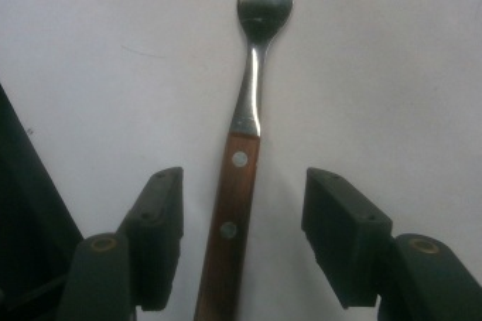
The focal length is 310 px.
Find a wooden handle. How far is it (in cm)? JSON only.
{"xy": [225, 249], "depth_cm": 9.4}
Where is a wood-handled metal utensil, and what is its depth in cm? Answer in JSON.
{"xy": [263, 14], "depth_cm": 12.8}
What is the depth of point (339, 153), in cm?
12.2
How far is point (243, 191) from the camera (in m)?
0.097
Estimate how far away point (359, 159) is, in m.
0.121
